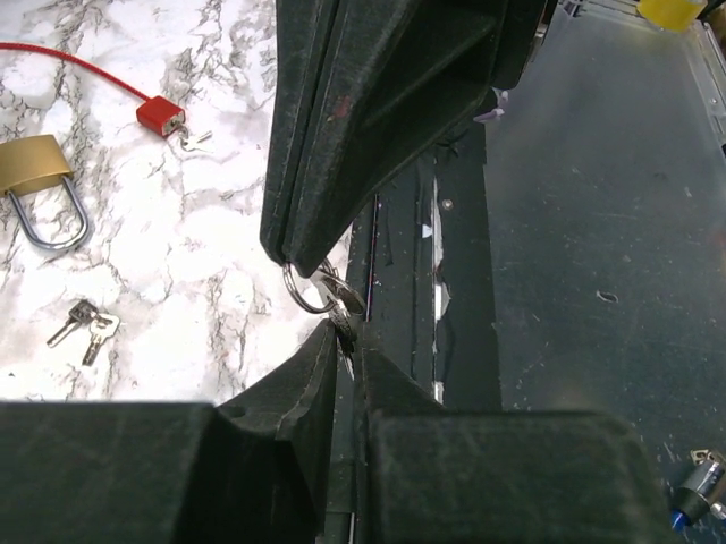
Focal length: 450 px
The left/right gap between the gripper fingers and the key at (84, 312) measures 8.4 inches left.
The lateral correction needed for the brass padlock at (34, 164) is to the left.
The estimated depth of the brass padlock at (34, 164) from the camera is 14.7 inches.
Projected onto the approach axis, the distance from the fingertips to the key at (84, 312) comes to 4.7 inches.
